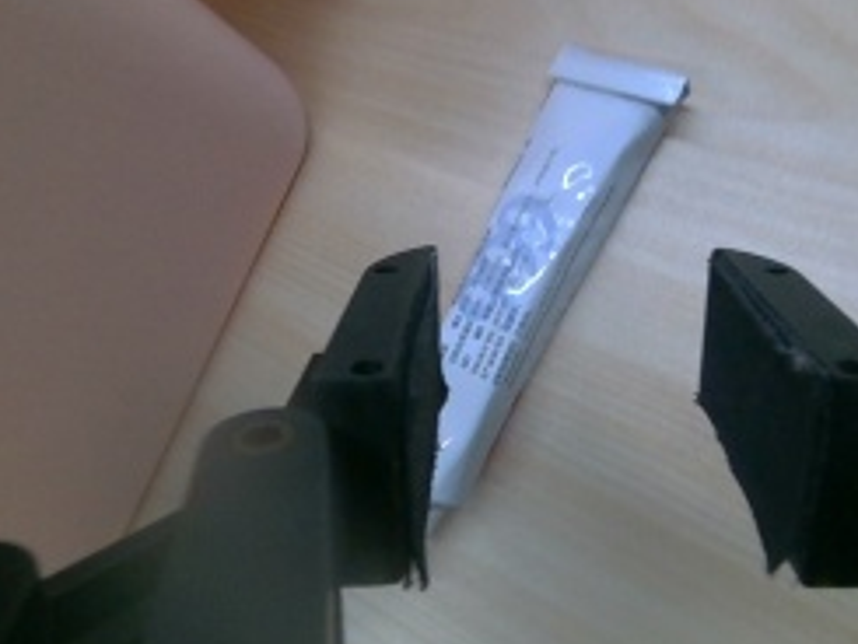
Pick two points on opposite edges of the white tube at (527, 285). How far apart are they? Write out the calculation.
Physical size: about 2.4 cm
Edges: (476, 258), (566, 306)
Size in pixels = sqrt((566 - 476)^2 + (306 - 258)^2) = 102 px
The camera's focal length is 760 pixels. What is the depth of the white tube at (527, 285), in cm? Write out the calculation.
Distance = focal length * physical size / size in pixels = 760 * 2.4 / 102 = 17.9 cm
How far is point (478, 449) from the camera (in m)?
0.179
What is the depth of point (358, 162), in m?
0.206
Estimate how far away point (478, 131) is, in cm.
19.9
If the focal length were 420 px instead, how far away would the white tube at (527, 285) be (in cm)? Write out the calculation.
Distance = focal length * physical size / size in pixels = 420 * 2.4 / 102 = 9.9 cm
